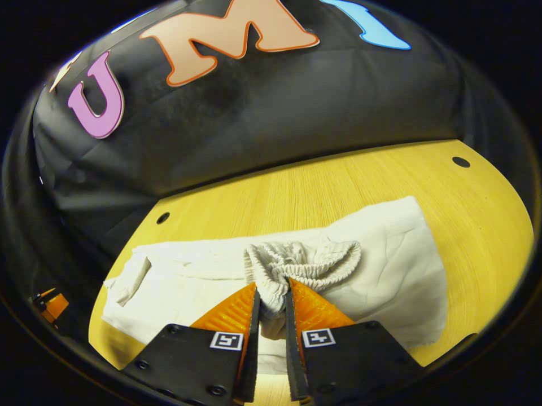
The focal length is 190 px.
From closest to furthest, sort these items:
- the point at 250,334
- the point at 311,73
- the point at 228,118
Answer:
the point at 250,334 → the point at 311,73 → the point at 228,118

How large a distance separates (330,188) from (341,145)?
0.153 m

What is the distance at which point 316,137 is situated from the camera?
0.439 meters

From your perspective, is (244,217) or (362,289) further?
(244,217)

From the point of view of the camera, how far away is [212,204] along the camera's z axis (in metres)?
0.509

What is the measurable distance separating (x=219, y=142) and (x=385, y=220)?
0.454m

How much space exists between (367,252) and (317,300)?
0.084 meters

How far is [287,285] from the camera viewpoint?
125 mm

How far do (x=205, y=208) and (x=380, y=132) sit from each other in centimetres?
57.0

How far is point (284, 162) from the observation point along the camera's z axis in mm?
516

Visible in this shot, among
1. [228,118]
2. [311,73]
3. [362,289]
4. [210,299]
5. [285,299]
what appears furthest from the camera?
[228,118]

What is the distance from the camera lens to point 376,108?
35.8cm

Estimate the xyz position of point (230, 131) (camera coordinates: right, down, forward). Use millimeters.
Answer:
(-109, -217, 441)

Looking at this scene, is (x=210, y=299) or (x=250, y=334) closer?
(x=250, y=334)

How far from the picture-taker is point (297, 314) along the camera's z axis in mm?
87

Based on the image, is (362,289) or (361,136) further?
(361,136)

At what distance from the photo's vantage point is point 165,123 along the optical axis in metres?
0.410

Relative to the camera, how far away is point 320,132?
0.427m

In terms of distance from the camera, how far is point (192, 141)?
0.464 metres

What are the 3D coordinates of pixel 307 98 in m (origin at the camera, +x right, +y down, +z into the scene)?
(0.089, -0.285, 0.363)

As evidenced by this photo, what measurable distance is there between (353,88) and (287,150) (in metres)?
0.267

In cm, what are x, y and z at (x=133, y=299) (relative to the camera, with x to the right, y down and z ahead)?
(-24.5, 19.2, 20.6)

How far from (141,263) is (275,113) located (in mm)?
486
